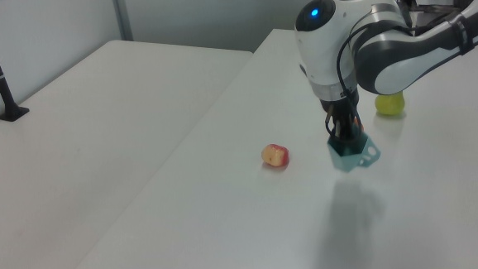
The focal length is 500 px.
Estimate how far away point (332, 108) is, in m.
0.964
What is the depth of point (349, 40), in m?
0.845
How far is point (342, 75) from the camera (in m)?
0.883
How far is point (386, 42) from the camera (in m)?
0.768
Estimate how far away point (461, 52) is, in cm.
77.8
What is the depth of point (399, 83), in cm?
78.1
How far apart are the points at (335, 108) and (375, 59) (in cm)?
20.1
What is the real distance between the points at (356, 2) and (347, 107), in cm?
20.8
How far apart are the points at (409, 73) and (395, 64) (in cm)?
3.0
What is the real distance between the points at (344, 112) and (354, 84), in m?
0.071
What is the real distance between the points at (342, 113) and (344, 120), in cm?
2.8
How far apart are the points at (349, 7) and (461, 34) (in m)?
0.176
